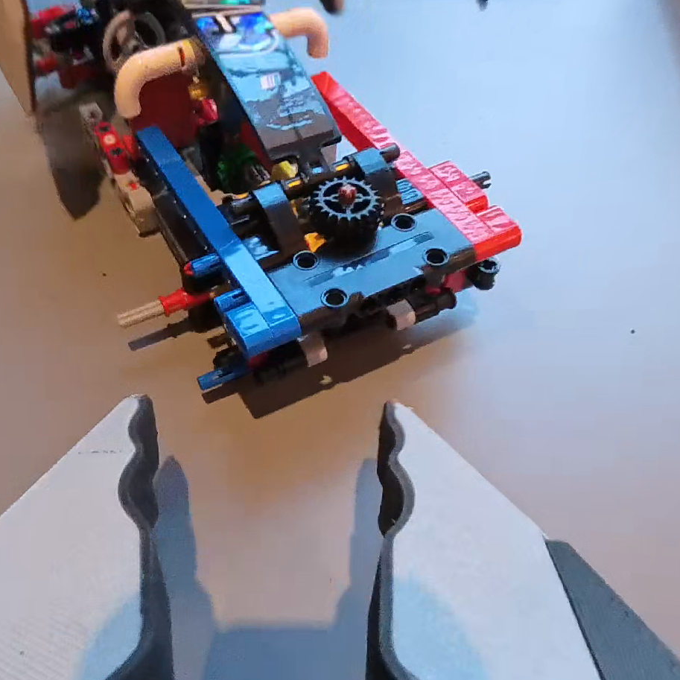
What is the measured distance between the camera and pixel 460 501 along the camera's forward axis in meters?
0.100

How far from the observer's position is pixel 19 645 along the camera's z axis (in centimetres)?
6.3

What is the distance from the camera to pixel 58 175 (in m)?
0.269

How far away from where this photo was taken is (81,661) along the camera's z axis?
62 millimetres

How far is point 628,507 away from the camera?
186mm

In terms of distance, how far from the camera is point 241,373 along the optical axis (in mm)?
189

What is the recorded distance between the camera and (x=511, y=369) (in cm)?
21.8

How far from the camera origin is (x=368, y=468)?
0.616 feet

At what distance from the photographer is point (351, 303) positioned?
0.546ft
